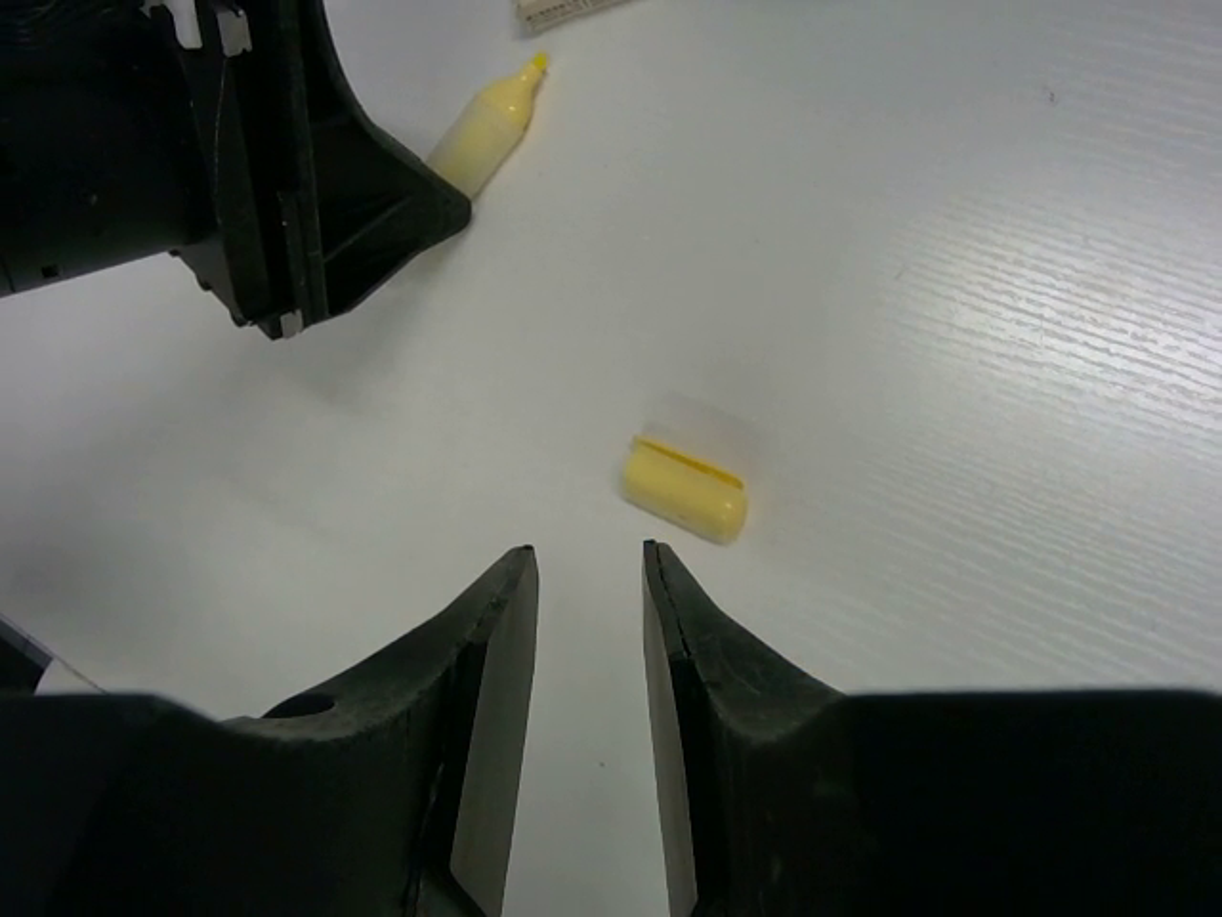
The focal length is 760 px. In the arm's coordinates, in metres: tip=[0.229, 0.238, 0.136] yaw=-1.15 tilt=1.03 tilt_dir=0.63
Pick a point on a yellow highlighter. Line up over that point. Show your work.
Yellow highlighter: pixel (680, 488)
Spot straight below the gripper: (712, 557)
Offset right in the image ~ -0.005 m
Offset up in the image ~ 0.022 m
Image right, in the arm's axes = (cos(yaw), sin(yaw)) = (cos(-1.15), sin(-1.15)) = (0.408, -0.913)
Image up, in the arm's axes = (-sin(yaw), cos(yaw)) = (0.913, 0.408)
Move = offset right * image right + offset up * image up = -0.005 * (0.408, -0.913) + 0.022 * (0.913, 0.408) = (0.018, 0.014) m
New position = tip + move = (0.229, 0.238) + (0.018, 0.014) = (0.247, 0.252) m
Length of the move = sqrt(0.018**2 + 0.014**2) = 0.023 m
Lined up already (within 0.02 m)? 0.023 >= 0.02, so no
